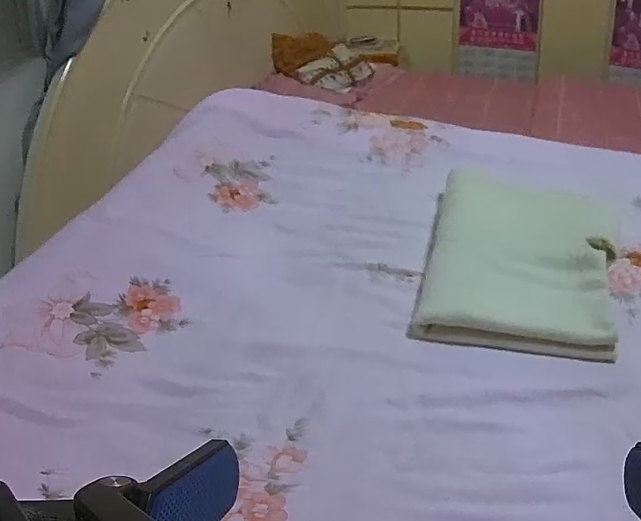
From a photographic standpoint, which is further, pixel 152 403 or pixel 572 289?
pixel 572 289

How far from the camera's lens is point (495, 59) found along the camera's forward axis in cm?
270.0

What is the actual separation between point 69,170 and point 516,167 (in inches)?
38.21

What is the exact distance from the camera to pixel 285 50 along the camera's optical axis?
207.9 centimetres

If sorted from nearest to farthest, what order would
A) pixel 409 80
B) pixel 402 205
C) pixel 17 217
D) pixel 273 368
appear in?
pixel 273 368, pixel 402 205, pixel 17 217, pixel 409 80

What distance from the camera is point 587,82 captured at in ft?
6.769

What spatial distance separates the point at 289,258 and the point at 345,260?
0.189 ft

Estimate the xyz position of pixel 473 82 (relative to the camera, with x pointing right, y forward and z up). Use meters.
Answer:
(0.583, 2.212, 0.713)

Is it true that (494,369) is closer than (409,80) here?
Yes

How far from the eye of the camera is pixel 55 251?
25.11 inches

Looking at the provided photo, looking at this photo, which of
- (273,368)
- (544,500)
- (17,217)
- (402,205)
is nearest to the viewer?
(544,500)

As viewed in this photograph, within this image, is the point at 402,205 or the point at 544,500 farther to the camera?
the point at 402,205

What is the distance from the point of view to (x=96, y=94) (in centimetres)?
128.4

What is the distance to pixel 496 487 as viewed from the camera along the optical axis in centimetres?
35.3

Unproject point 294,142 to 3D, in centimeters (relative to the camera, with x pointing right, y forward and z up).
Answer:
(-4.0, 83.0, 16.6)

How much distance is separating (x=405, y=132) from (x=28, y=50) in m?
0.901

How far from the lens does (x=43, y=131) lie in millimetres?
1157

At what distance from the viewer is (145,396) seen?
45.0 cm

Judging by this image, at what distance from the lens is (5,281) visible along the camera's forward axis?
606 millimetres

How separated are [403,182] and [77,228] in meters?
0.407

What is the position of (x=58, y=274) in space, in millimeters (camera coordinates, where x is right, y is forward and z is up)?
(-290, 603, -10)

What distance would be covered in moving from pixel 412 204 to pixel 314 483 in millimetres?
400

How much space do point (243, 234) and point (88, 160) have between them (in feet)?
2.738
